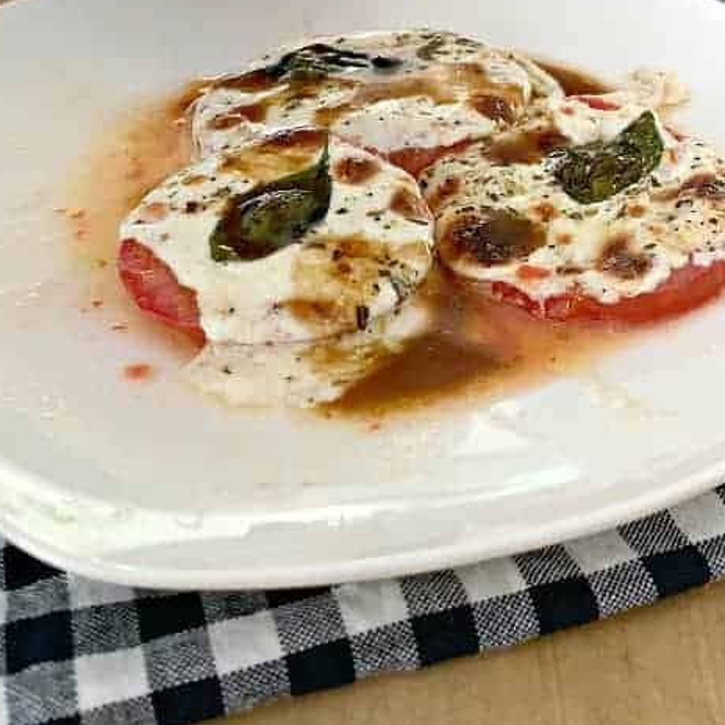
What distance is the melted mozzarella cheese located at [375, 92] from the camera at, in cm? Digits only.
47.3
Verify: the basil leaf located at [325, 61] has smaller depth from the camera than the baked tomato slice located at [639, 307].
No
From where this photo was taken, how far away is the surface at [141, 646], in cm? Digits only.
35.4
Report the depth value at the surface at [252, 402]. In cm, please. Digits only.
38.6
I need the actual distance from the basil leaf located at [325, 61] to the melted mozzarella cheese located at [375, 92], not the on-screen one. In cm, please. Digits only.
2.0
Estimate depth: the surface at [446, 88]. In cm, please. Digits only.
47.3
How much distance separates the camera from the surface at [503, 353], in cm? Digits only.
40.0
